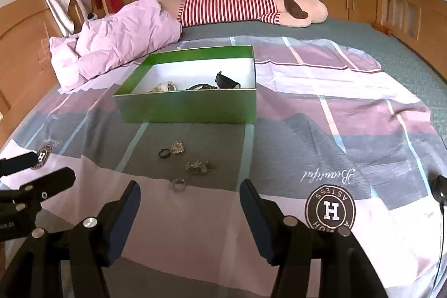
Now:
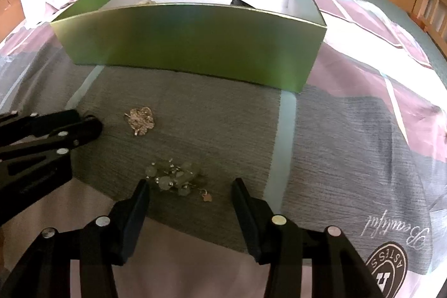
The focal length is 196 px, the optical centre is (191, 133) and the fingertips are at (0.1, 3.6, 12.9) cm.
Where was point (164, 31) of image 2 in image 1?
[183, 103]
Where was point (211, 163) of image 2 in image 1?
[214, 160]
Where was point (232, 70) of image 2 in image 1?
[219, 118]
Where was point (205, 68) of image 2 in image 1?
[205, 119]
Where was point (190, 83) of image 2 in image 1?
[199, 128]
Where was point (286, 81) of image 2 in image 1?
[246, 119]
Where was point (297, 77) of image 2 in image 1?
[250, 115]
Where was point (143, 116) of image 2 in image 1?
[179, 146]
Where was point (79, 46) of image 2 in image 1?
[131, 112]
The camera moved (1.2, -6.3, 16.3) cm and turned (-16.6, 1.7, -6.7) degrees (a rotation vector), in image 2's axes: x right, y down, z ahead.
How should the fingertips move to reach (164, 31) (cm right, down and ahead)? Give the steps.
In image 1: (183, 103)
Lens distortion: too large to triangulate
Depth ~ 14.2 cm
Right of the camera ~ -2.2 cm
Down from the camera ~ -8.2 cm
Offset = (right, down, depth) - fingertips = (-2.2, -8.2, 14.2) - (0.1, 3.6, 12.9) = (-2.3, -11.8, 1.3) cm
Would the fingertips close on that exact spot? no
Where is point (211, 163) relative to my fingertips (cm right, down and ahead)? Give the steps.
In image 1: (214, 160)
Lens distortion: small
Without the rotation = (214, 160) rotated by (16.6, -1.7, 6.7) degrees = (208, 105)
Parallax in y = 105 - 163 = -58 px
Pixels from centre = 105 - 133 = -28 px
Depth = (focal length * move down - pixels from centre * move ahead) / parallax = (196 * (-6.3) - (-28) * 16.3) / (-58) = (-1234.8 - (-456.4)) / (-58) = -778.4 / (-58) = 13.4 cm
Right of the camera = (x - centre x) * depth / focal length = (211 - 191) * 13.4 / 196 = 1.4 cm
Down from the camera = (y - centre y) * depth / focal length = (163 - 133) * 13.4 / 196 = 2.1 cm
Offset = (right, down, depth) - fingertips = (1.4, 2.1, 13.4) - (0.1, 3.6, 12.9) = (1.3, -1.5, 0.5) cm
Would the fingertips close on that exact spot? maybe
